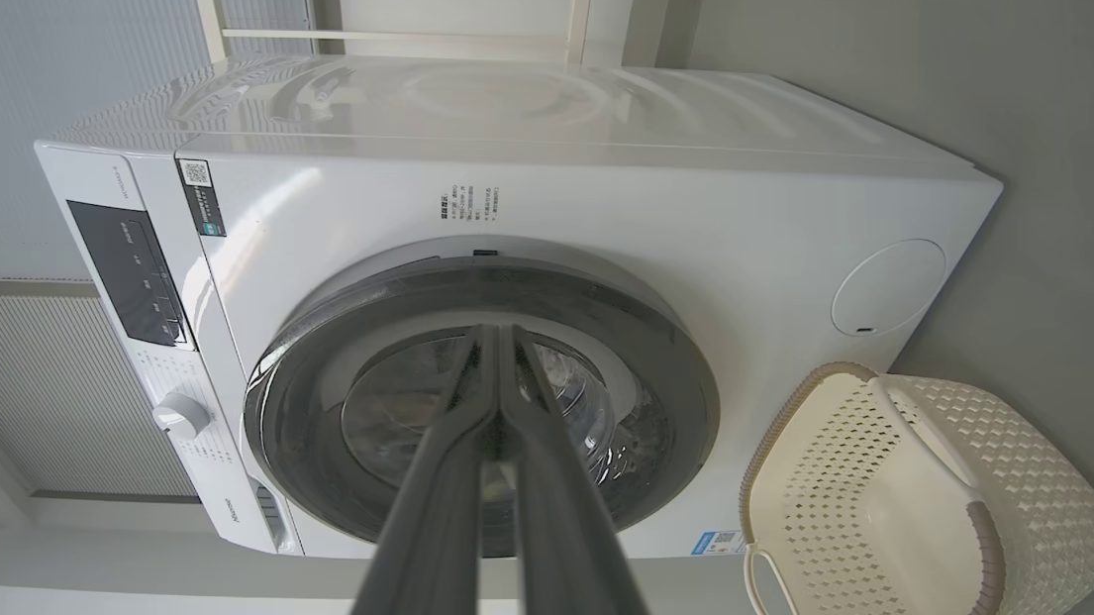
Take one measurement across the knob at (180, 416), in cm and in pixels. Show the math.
Physical size: about 5.2 cm
Edge pixels: (162, 399), (199, 433)
Apparent size = sqrt((199 - 162)^2 + (433 - 399)^2) = 50 px
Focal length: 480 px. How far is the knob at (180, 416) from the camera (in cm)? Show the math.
Depth = focal length * physical size / apparent size = 480 * 5.2 / 50 = 49.9 cm
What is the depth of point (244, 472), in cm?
55.0
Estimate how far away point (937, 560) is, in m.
0.445
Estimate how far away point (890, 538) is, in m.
0.493
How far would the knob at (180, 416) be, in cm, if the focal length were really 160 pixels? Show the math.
Depth = focal length * physical size / apparent size = 160 * 5.2 / 50 = 16.6 cm
